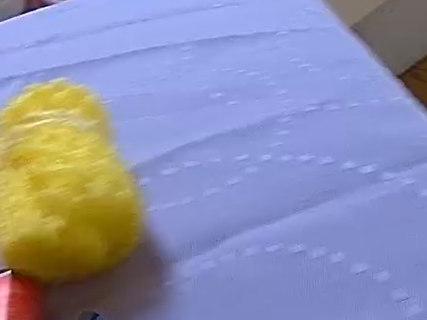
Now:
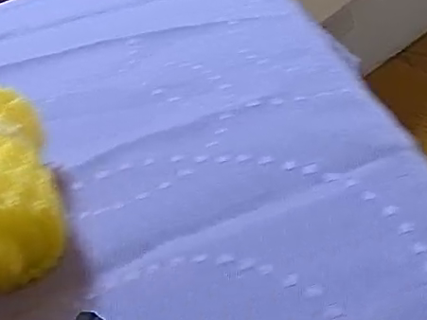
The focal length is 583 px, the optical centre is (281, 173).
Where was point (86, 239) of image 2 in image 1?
[158, 230]
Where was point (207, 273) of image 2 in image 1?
[281, 261]
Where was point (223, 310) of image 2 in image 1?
[299, 294]
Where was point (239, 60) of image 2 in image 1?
[292, 68]
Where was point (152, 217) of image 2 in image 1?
[223, 211]
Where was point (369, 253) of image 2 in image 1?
out of view
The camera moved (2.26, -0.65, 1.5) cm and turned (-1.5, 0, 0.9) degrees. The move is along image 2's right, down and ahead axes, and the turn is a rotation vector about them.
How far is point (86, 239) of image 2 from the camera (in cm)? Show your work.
Same point in image 1: (158, 230)
Lens distortion: too large to triangulate
Depth by eye ~ 18.8 cm
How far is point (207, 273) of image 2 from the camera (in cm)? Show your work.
Same point in image 1: (281, 261)
Lens distortion: small
With the camera's turn undone = (281, 261) rotated by (1.5, 0, -0.9) degrees = (282, 245)
Shift in x = 282 - 207 = 75 px
Pixels from centre = 282 - 281 = 1 px
Depth = (focal length * move right - pixels from centre * move ahead) / shift = (583 * 2.26 - 1 * 1.5) / 75 = (1317.58 - 1.5) / 75 = 1316.08 / 75 = 17.5 cm
